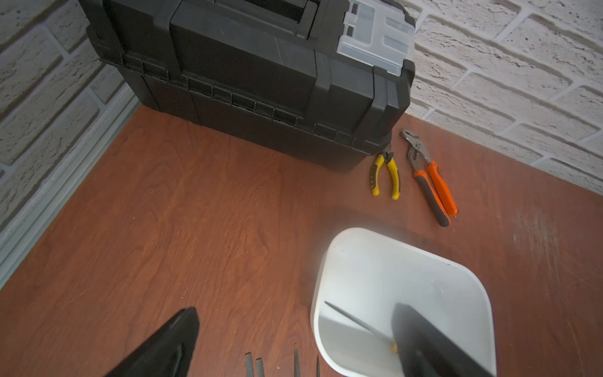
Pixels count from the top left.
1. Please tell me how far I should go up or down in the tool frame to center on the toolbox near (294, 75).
3.6 inches up.
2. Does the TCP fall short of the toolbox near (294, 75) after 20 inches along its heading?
No.
